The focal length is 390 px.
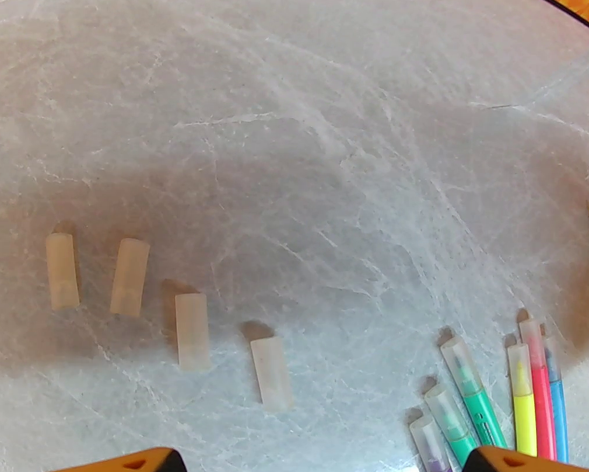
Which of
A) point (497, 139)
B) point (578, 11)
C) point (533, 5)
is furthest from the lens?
point (578, 11)

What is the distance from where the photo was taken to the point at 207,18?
22.9 centimetres

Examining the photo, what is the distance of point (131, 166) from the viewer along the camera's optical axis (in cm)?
19.5

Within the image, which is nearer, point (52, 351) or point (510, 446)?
point (52, 351)

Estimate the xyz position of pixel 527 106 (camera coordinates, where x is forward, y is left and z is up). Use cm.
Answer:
(29.7, -21.1, 12.6)

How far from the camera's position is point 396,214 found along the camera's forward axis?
228 mm

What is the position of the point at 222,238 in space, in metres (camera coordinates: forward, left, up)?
(0.199, 0.037, -0.001)

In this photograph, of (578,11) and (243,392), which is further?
(578,11)

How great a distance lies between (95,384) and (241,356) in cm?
7.7

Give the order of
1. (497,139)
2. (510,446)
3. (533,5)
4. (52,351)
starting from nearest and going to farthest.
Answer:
(52,351) < (510,446) < (497,139) < (533,5)

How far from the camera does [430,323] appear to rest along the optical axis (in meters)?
0.22

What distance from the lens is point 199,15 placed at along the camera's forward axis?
228 millimetres

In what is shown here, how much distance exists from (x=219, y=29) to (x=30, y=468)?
286 mm

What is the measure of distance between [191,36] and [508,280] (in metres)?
0.27

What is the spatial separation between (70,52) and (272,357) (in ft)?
0.75

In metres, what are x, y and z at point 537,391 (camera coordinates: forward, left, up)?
(0.218, -0.170, -0.105)

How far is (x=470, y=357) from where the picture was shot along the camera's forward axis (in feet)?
0.68

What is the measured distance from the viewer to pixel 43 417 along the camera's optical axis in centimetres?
15.1

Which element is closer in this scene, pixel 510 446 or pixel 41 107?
pixel 41 107

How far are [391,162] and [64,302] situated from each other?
20.4 centimetres

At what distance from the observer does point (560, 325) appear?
25.0 centimetres

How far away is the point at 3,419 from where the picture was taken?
14.2cm

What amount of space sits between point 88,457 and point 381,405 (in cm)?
16.2
